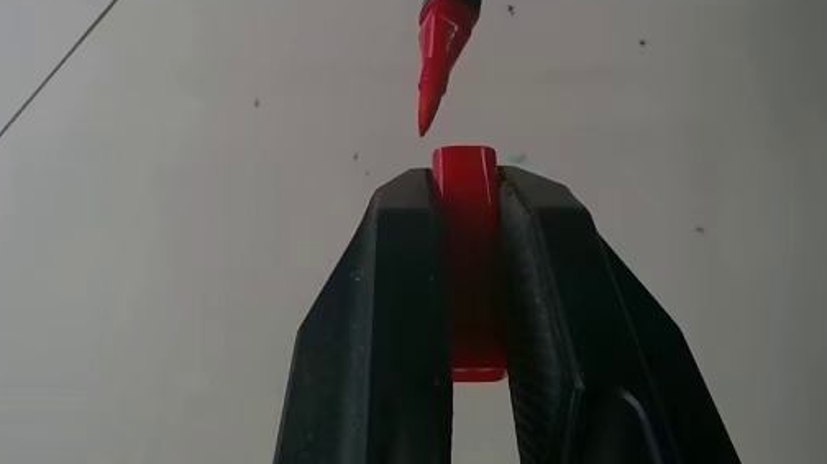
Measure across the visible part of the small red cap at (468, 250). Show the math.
Physical size: about 3.3 cm
Endpoints: (464, 147), (474, 381)
Apparent size = sqrt((474 - 464)^2 + (381 - 147)^2) = 234 px
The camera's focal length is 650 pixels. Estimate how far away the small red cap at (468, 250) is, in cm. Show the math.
Distance from the camera = focal length * physical size / apparent size = 650 * 3.3 / 234 = 9.2 cm
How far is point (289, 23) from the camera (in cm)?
26.1
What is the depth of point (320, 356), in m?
0.064
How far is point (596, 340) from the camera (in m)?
0.063
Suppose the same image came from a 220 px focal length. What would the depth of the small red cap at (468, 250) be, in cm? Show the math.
Distance from the camera = focal length * physical size / apparent size = 220 * 3.3 / 234 = 3.1 cm
